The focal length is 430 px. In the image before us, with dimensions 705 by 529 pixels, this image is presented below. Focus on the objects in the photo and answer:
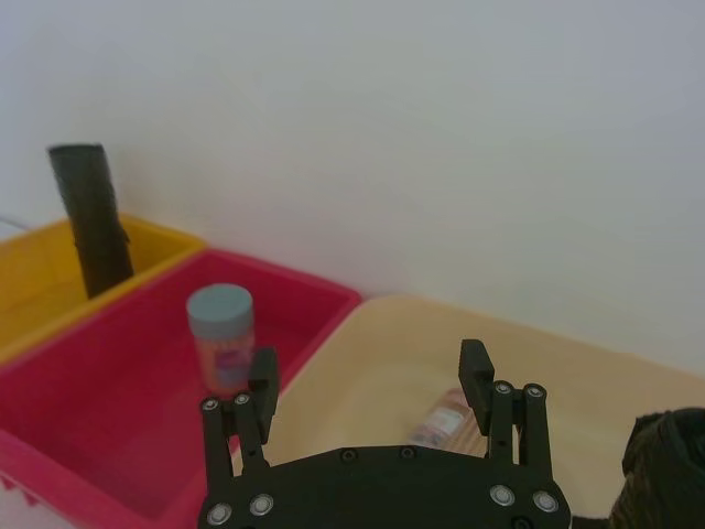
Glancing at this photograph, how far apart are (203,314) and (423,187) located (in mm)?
194

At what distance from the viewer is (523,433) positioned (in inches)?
5.42

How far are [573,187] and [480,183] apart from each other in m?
0.062

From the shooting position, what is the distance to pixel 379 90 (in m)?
0.318

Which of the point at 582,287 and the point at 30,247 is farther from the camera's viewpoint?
the point at 30,247

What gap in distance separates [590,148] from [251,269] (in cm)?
29.8

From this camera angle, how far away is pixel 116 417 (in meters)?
0.331

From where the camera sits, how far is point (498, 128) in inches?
11.57

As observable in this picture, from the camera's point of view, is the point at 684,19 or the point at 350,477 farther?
the point at 684,19

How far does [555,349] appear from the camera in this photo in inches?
12.99

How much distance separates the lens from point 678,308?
0.295 metres

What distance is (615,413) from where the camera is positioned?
1.080ft

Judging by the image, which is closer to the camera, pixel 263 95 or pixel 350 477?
pixel 350 477

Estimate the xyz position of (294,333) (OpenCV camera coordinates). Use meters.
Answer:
(-0.058, 0.066, 0.418)

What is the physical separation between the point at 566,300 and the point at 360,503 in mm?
278

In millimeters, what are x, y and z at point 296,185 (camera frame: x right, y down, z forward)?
(-52, -71, 388)

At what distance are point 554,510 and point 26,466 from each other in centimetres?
25.6

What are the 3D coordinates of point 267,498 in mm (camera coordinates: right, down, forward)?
(-21, 56, 103)

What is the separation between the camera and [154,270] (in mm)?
398

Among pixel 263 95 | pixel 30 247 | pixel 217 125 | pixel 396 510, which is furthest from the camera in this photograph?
pixel 30 247

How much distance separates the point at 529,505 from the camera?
9.9 cm

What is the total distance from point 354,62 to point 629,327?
0.921 feet

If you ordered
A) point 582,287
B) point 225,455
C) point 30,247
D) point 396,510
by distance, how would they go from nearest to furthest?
1. point 396,510
2. point 225,455
3. point 582,287
4. point 30,247
